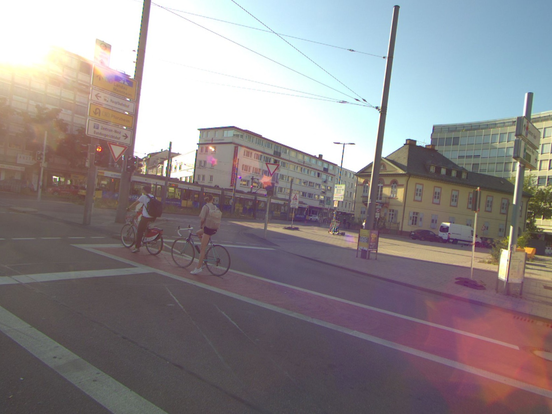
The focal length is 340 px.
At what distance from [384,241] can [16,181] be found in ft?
130

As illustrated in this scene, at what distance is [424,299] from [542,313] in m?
2.76

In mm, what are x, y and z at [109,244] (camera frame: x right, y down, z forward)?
(-4842, 1045, 10165)

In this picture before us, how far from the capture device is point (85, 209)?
2302 centimetres

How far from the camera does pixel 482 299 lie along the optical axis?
8.57 m

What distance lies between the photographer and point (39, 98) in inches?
1906

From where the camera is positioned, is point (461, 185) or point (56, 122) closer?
point (56, 122)

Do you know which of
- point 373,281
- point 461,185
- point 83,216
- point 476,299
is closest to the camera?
point 476,299

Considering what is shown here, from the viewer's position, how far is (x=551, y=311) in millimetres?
8096

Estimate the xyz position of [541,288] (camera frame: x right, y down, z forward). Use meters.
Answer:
(9.41, 2.77, 11.58)

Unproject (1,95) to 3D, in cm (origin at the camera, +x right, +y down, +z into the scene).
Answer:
(-3480, -1359, 4533)

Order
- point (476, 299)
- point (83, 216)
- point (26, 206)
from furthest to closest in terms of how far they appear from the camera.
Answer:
point (26, 206), point (83, 216), point (476, 299)

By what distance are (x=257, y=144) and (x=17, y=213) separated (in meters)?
58.1

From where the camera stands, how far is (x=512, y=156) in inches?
341

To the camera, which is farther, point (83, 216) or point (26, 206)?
point (26, 206)

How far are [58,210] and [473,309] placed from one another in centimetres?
2028

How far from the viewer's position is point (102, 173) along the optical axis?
31.1 meters

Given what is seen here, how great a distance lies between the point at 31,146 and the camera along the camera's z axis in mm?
48004

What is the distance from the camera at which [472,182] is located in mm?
53870

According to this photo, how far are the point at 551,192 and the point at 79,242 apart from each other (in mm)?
72361

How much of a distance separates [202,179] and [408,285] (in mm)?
64833

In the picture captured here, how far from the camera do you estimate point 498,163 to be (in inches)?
2956
